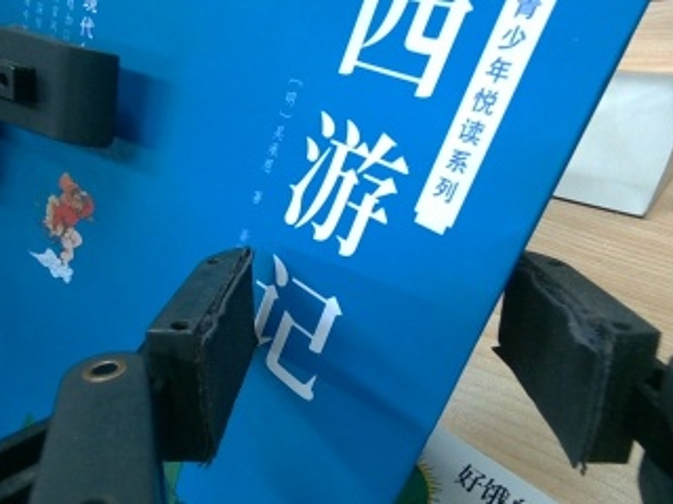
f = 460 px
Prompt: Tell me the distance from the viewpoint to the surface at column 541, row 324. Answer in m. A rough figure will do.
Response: The distance between the lens and the surface at column 541, row 324 is 0.08 m.

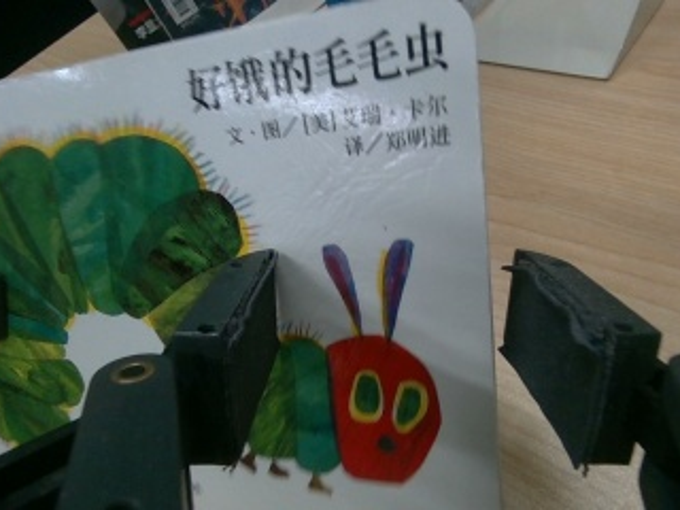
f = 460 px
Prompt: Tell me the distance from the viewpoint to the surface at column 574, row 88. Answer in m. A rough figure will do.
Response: The distance between the lens and the surface at column 574, row 88 is 0.21 m.

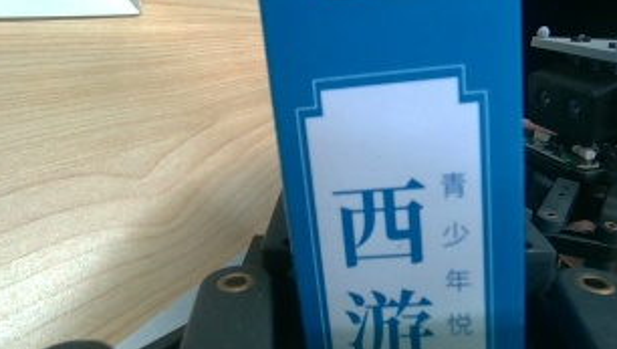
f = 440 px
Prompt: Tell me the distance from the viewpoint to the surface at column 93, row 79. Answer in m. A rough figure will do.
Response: The distance between the lens and the surface at column 93, row 79 is 0.22 m.

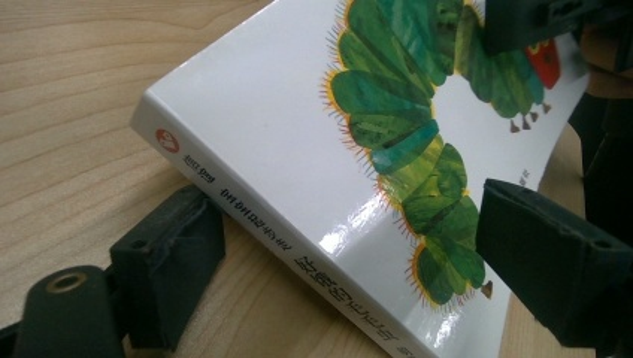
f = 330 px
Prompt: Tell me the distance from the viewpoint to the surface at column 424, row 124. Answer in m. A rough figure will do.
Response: The distance between the lens and the surface at column 424, row 124 is 0.10 m.

